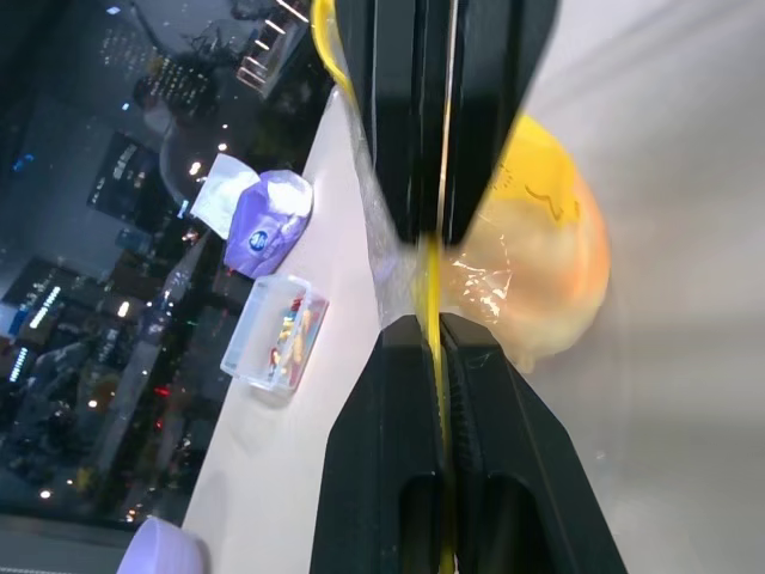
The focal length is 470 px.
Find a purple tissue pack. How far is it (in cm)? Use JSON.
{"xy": [271, 214], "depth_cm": 53.4}
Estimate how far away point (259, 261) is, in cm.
55.4
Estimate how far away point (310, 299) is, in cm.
41.3
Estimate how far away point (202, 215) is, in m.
0.582
